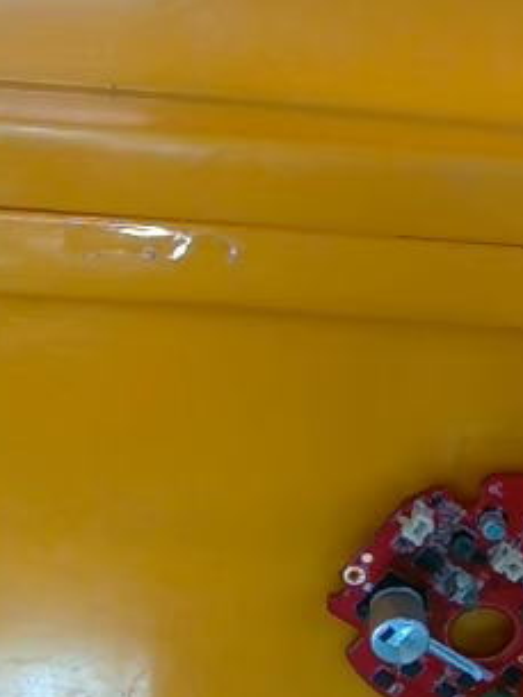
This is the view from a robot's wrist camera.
Operator: How far away does point x=58, y=606 sit from the point where this was shot? Tell me briefly.
Robot: From the viewpoint of this photo, point x=58, y=606 is 25.1 centimeters away.
Operator: Camera distance of point x=227, y=380? Tell me briefly.
Robot: The range from the camera to point x=227, y=380 is 23.6 centimeters.
Operator: please estimate depth for point x=133, y=613
Tell me briefly.
Robot: Point x=133, y=613 is at a depth of 25.3 centimeters.
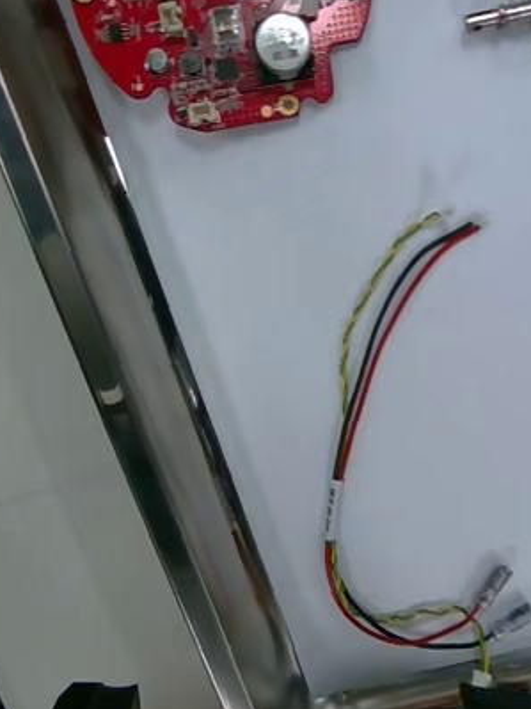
Operator: How far away does point x=6, y=501 sit from the point where this was shot? Tell me briefly.
Robot: From the viewpoint of this photo, point x=6, y=501 is 27.8 centimeters away.
Operator: Camera distance of point x=125, y=32? Tell me briefly.
Robot: The range from the camera to point x=125, y=32 is 21.1 centimeters.
Operator: please estimate depth for point x=210, y=642
Tell me briefly.
Robot: Point x=210, y=642 is at a depth of 23.8 centimeters.
